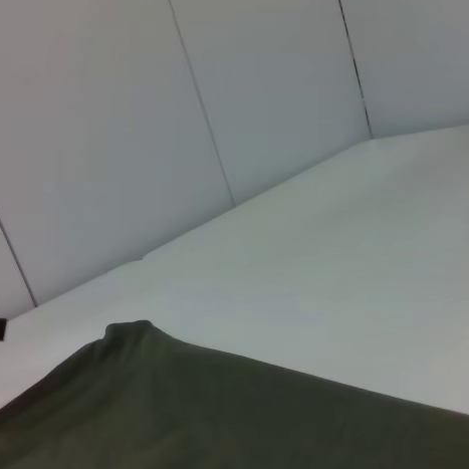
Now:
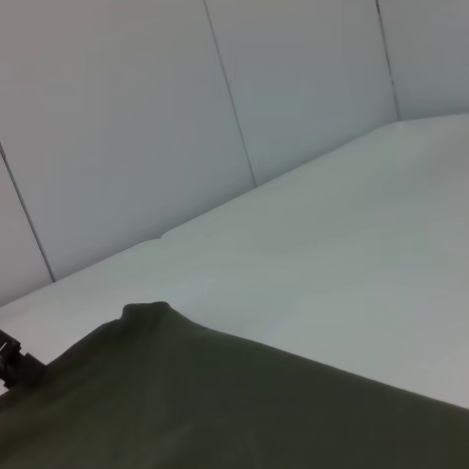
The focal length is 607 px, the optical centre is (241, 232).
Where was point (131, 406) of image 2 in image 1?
[116, 422]
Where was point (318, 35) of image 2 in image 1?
[290, 58]
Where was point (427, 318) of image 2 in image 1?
[401, 325]
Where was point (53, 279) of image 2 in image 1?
[35, 304]
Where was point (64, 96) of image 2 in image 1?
[42, 123]
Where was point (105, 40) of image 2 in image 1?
[82, 67]
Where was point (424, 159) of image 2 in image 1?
[396, 174]
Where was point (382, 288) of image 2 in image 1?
[358, 298]
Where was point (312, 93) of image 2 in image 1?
[286, 114]
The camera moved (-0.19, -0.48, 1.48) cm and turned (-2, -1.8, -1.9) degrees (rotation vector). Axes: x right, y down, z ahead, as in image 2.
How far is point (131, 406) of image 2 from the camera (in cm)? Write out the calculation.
In image 1: (116, 422)
Lens distortion: small
Corrected for the turn = (116, 422) rotated by (2, 1.8, 1.9) degrees = (131, 394)
Disparity in y = 394 − 406 = -12 px
Pixels from centre = 394 − 232 = 162 px
Depth = (focal length × move down − pixels from centre × move ahead) ÷ disparity = (607 × (-0.48) − 162 × 1.48) ÷ (-12) = (-291.36 − 239.76) ÷ (-12) = -531.12 ÷ (-12) = 44.3 cm
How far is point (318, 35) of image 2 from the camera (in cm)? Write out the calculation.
In image 1: (290, 58)
Lens distortion: small
Corrected for the turn = (290, 58) rotated by (2, 1.8, 1.9) degrees = (316, 36)
Disparity in x = 316 − 318 = -2 px, too small to triangulate
Depth ≈ 111.4 cm
